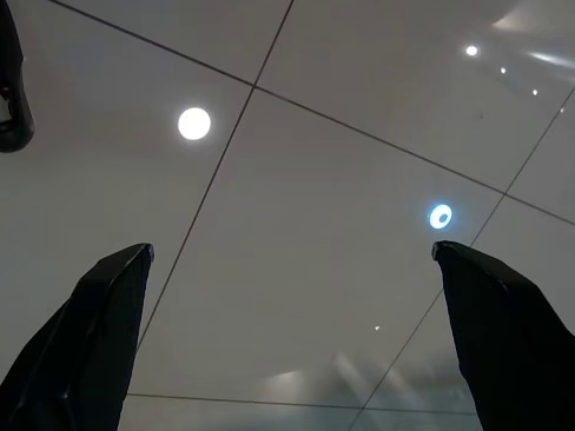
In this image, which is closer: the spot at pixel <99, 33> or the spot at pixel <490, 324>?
the spot at pixel <490, 324>

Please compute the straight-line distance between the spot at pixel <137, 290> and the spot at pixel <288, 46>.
21.4in

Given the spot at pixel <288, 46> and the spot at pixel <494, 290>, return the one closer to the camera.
the spot at pixel <494, 290>

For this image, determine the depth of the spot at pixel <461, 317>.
4.0in

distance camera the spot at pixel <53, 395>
2.5in

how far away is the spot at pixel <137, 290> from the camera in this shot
3.9in

